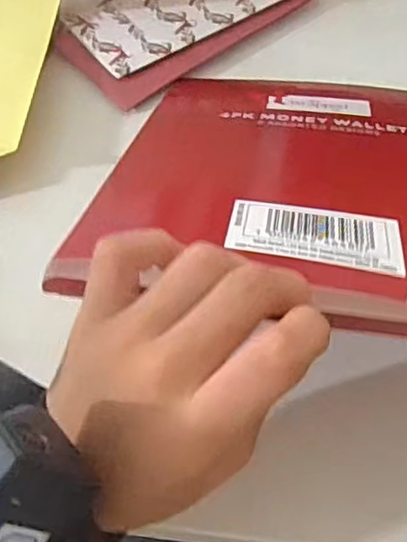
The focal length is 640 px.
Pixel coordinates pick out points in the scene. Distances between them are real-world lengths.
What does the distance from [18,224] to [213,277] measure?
20.7 centimetres

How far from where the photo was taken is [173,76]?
17.00 inches

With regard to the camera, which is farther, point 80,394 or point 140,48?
point 140,48

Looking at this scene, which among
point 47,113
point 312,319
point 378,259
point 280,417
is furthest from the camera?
point 47,113

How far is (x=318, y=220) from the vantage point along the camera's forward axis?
267mm

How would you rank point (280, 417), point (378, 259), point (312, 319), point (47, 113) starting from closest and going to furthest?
point (312, 319) < point (378, 259) < point (280, 417) < point (47, 113)

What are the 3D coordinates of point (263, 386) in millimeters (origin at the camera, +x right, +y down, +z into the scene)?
(17, 32, 180)

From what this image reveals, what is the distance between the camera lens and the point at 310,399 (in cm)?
30.1

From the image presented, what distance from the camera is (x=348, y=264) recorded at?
244 millimetres

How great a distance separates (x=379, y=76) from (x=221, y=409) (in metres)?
0.32

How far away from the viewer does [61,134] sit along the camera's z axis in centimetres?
39.9

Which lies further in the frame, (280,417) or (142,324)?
(280,417)

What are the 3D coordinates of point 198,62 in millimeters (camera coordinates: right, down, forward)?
(-3, -143, 436)

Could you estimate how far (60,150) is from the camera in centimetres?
39.5

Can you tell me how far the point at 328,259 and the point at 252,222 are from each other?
0.04 metres

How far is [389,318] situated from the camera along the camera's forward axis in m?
0.22

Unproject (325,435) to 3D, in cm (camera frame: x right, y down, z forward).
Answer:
(5.6, 7.5, 29.5)

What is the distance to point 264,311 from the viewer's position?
7.65 inches

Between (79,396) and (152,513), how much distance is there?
44 millimetres

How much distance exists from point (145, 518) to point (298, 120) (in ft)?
0.78

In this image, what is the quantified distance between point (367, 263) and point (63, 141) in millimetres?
227

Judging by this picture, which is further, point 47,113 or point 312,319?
point 47,113

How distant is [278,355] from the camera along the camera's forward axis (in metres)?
0.18
